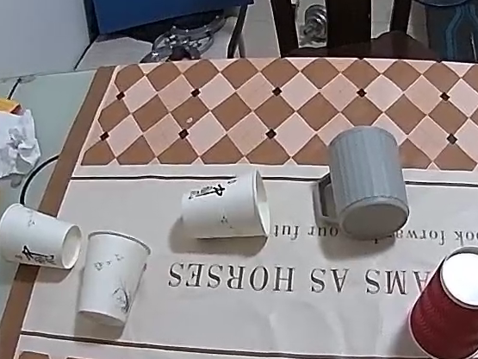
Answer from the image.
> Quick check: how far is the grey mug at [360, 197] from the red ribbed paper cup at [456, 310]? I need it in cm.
15.6 centimeters
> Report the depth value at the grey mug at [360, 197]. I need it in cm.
52.7 centimeters
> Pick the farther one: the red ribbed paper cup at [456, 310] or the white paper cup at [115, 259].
the white paper cup
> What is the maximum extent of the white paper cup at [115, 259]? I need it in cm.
9.0 centimeters
